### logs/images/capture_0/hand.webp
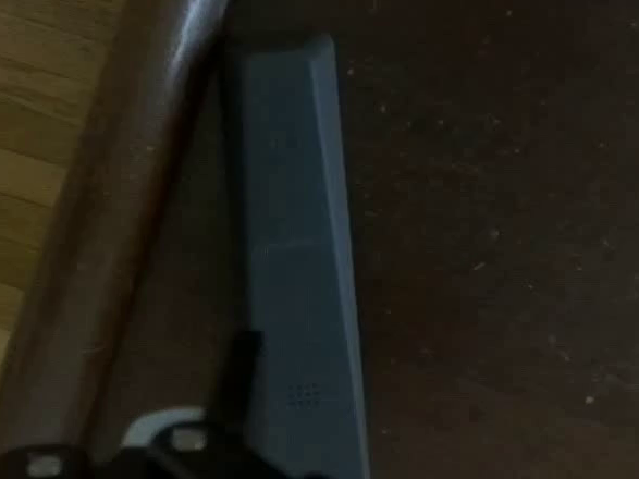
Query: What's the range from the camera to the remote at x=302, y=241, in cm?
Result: Around 29.4 cm.
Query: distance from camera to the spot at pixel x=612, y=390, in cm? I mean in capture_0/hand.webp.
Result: It's roughly 32.2 cm from the lens.
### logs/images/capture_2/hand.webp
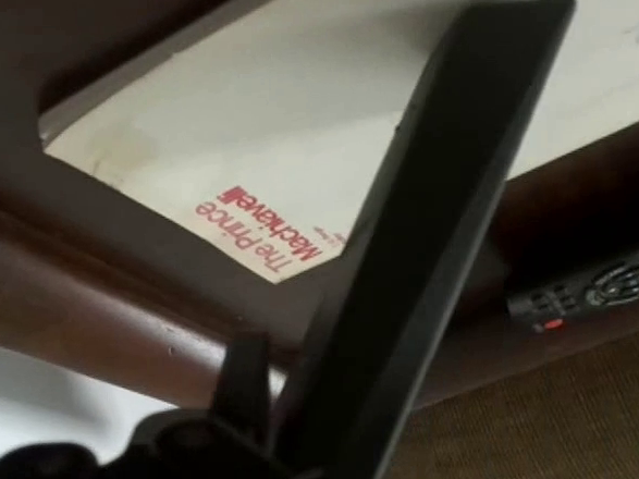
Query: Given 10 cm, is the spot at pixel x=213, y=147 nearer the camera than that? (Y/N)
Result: N
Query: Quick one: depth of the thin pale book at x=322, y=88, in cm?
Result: Roughly 23.4 cm.
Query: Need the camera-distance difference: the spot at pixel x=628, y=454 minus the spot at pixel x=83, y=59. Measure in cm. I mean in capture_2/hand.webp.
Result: The spot at pixel x=628, y=454 is 34.1 cm farther back.
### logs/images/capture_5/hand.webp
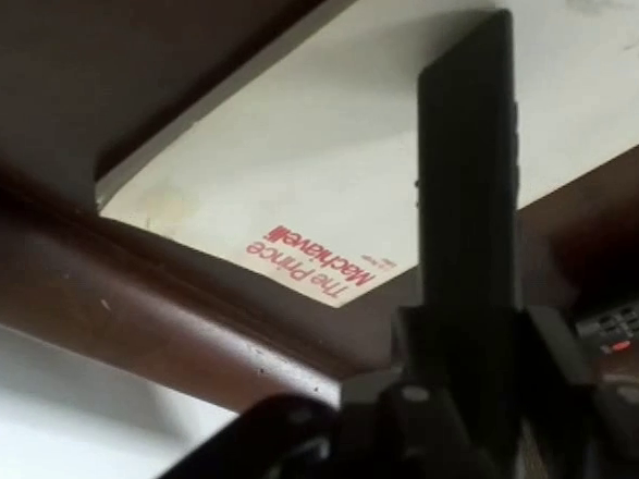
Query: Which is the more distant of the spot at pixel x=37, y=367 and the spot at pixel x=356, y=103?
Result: That would be the spot at pixel x=37, y=367.
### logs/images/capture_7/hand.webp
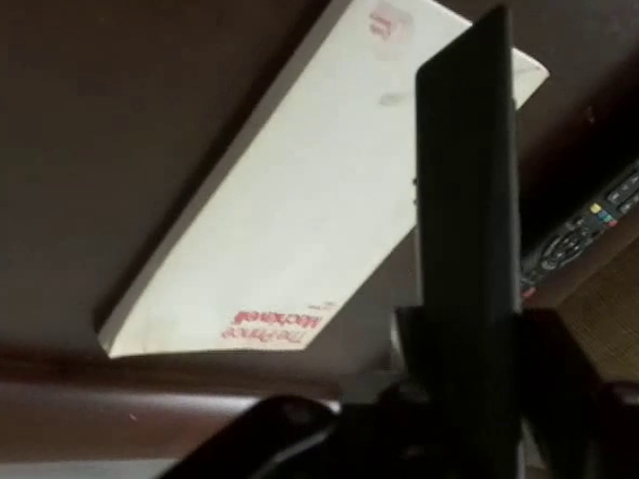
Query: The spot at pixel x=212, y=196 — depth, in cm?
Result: 30.1 cm from the camera.
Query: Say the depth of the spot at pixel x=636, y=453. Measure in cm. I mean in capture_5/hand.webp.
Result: It's about 10.4 cm away.
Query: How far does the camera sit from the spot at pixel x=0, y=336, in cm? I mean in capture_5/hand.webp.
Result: Maybe 41.5 cm.
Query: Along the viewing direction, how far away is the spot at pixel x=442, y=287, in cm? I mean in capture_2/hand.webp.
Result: Close to 17.3 cm.
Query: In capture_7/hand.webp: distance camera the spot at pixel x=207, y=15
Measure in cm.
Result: Roughly 24.3 cm.
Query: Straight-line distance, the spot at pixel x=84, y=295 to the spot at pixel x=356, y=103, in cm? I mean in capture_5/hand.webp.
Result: ~12.1 cm
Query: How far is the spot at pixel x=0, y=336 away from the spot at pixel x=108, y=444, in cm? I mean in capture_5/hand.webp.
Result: I get 9.3 cm.
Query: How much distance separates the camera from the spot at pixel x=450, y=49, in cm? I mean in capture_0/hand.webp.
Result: It's roughly 32.3 cm from the lens.
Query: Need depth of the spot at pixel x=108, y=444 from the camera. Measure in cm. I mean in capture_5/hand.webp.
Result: It's 46.1 cm away.
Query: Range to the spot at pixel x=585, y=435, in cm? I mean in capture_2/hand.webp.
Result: Around 55.8 cm.
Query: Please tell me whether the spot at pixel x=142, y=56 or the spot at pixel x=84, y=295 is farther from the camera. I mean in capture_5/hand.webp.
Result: The spot at pixel x=84, y=295 lies farther out.
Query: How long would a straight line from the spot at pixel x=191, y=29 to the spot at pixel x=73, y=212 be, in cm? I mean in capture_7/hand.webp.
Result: Estimated: 8.1 cm.
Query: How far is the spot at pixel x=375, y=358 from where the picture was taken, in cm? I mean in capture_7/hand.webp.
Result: Somewhere near 50.2 cm.
